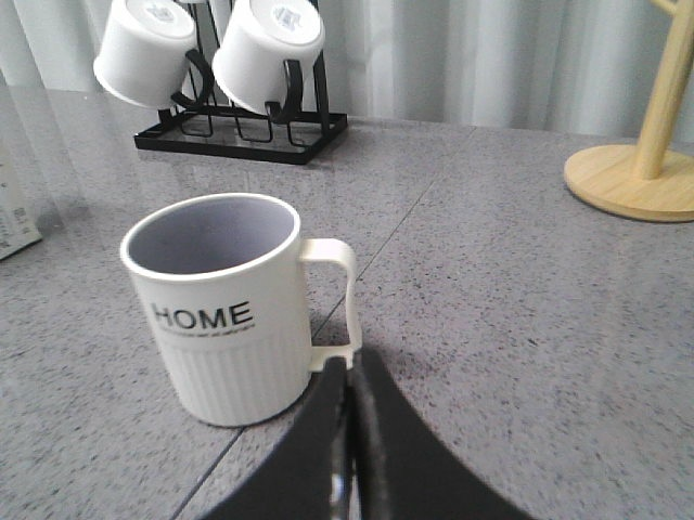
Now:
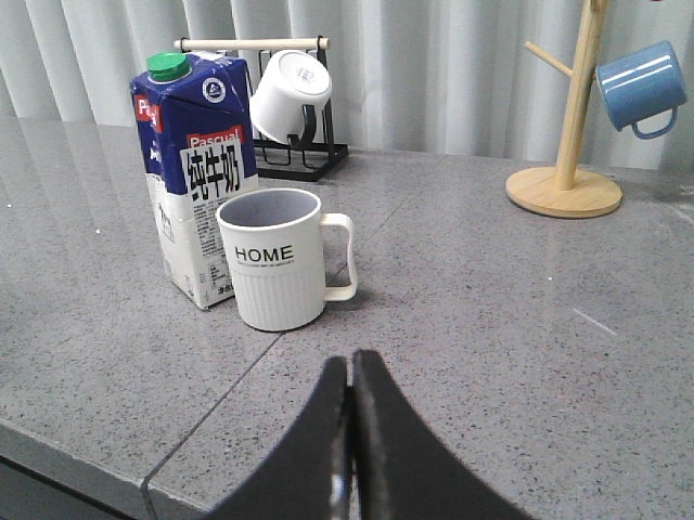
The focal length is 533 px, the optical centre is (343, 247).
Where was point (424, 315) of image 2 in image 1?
[468, 397]
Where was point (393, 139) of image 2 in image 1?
[405, 106]
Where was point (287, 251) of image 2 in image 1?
[242, 312]
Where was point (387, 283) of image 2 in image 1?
[406, 331]
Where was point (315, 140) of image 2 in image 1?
[303, 108]
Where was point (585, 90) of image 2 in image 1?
[691, 36]
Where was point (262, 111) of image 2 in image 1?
[230, 68]
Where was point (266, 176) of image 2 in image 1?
[240, 156]
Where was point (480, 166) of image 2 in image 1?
[521, 142]
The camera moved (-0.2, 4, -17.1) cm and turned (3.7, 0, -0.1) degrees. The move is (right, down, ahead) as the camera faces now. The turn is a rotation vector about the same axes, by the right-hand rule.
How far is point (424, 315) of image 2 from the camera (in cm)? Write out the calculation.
Same point in image 1: (468, 397)
Lens distortion: small
Without the rotation = (468, 397) rotated by (-3.7, 0, 0.1) degrees = (470, 435)
Parallax in y = 435 - 315 = 120 px
Pixels from centre = 435 - 247 = 188 px
Depth = (focal length · move down - pixels from centre · move ahead) / parallax = (533 · 4 - 188 · (-17.1)) / 120 = (2132 - (-3214.8)) / 120 = 5346.8 / 120 = 44.6 cm
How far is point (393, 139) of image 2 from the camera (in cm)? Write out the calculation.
Same point in image 1: (405, 106)
Lens distortion: small
Without the rotation = (405, 106) rotated by (-3.7, 0, 0.1) degrees = (404, 142)
Parallax in x = 404 - 393 = 11 px
Pixels from centre = 404 - 343 = 61 px
Depth = (focal length · move right - pixels from centre · move ahead) / parallax = (533 · (-0.2) - 61 · (-17.1)) / 11 = (-106.6 - (-1043.1)) / 11 = 936.5 / 11 = 85.1 cm
